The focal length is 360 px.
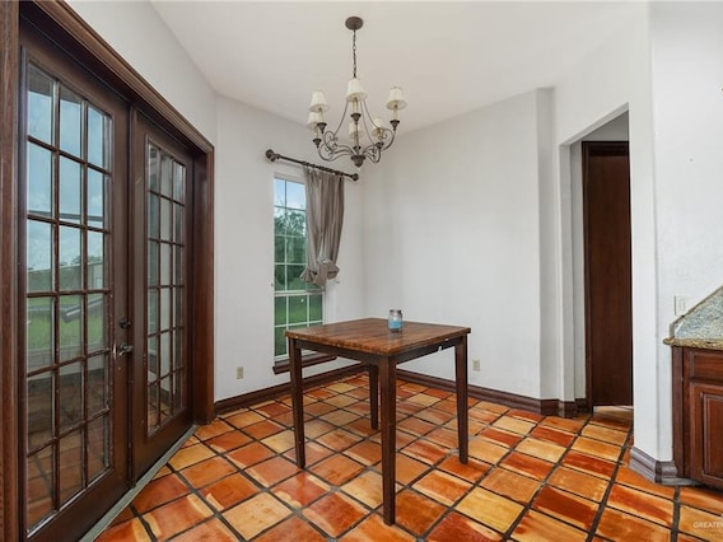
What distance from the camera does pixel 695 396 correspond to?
2055 millimetres

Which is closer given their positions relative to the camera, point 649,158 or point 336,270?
point 649,158

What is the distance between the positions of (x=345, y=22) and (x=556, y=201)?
2251 mm

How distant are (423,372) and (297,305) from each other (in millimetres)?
1581

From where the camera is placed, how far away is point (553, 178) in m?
3.23

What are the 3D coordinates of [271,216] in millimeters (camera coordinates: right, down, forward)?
(-901, -541, 3634)

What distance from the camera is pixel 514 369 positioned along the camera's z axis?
11.0 ft

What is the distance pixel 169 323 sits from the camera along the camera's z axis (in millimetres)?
2649

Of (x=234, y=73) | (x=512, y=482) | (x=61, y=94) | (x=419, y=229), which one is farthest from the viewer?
(x=419, y=229)

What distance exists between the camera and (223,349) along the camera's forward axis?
3180 millimetres

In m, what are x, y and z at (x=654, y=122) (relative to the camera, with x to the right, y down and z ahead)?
(1.73, -0.88, 2.16)

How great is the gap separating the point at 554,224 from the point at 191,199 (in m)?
3.11

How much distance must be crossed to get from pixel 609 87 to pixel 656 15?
45 centimetres

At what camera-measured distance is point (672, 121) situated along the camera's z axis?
2.15 meters

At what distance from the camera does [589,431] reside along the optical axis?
2.83 m

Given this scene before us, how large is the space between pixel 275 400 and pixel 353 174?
8.80ft

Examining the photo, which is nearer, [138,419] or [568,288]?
[138,419]

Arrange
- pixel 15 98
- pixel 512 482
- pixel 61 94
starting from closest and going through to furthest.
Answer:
1. pixel 15 98
2. pixel 61 94
3. pixel 512 482

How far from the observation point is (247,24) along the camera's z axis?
2307mm

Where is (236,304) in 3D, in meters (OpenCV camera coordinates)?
(-1.15, 0.31, 3.32)

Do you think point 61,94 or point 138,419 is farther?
point 138,419

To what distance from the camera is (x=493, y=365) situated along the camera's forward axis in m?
3.48

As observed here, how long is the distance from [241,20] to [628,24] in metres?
2.48
